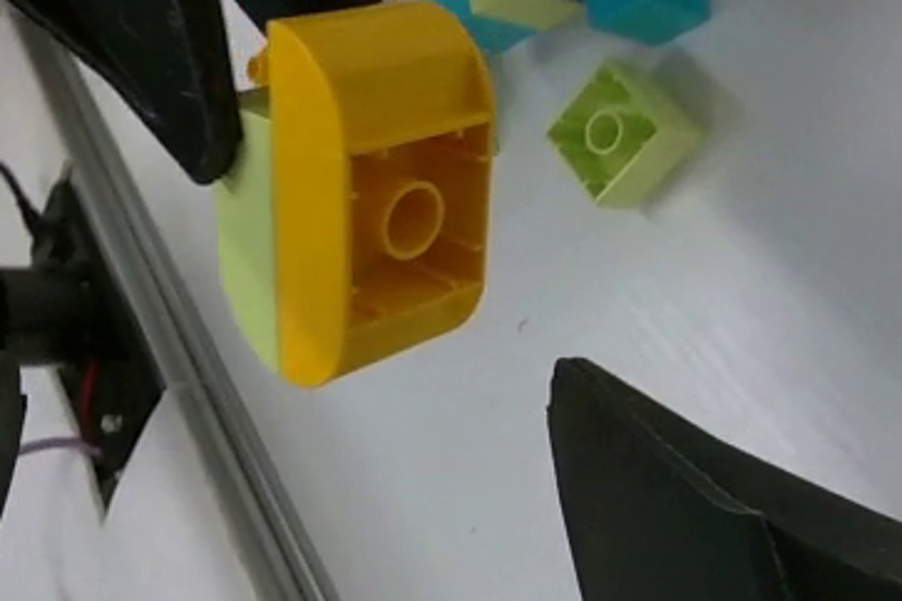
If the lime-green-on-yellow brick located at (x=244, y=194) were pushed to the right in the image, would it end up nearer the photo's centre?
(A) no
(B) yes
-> (B) yes
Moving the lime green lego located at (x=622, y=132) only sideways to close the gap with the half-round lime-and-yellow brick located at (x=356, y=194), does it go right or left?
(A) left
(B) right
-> (A) left
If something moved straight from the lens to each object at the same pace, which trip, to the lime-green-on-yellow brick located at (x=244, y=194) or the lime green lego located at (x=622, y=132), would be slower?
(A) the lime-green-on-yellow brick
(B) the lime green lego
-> (B) the lime green lego
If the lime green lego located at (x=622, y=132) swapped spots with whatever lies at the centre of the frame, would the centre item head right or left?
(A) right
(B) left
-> (A) right
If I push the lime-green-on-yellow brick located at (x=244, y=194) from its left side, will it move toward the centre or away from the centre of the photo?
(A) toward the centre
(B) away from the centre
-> (A) toward the centre
